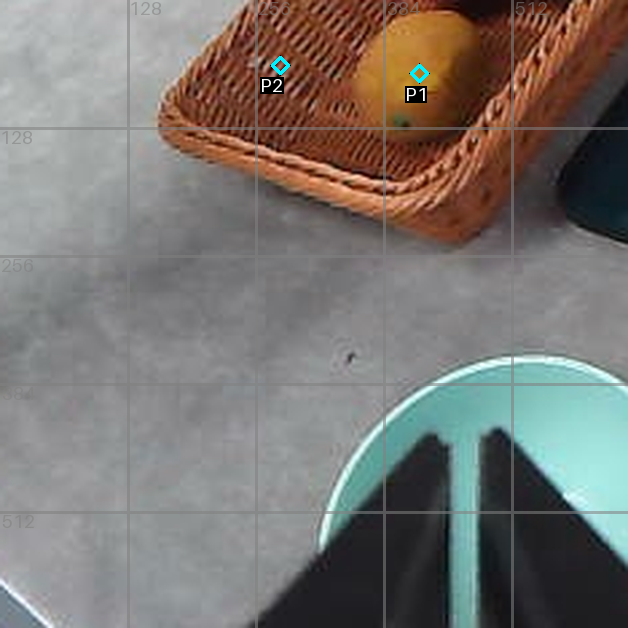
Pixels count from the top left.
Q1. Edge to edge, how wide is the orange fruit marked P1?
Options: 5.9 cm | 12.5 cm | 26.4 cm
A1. 5.9 cm

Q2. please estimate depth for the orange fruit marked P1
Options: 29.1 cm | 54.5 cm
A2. 54.5 cm

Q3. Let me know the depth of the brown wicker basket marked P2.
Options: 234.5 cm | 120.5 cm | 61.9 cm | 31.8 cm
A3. 61.9 cm

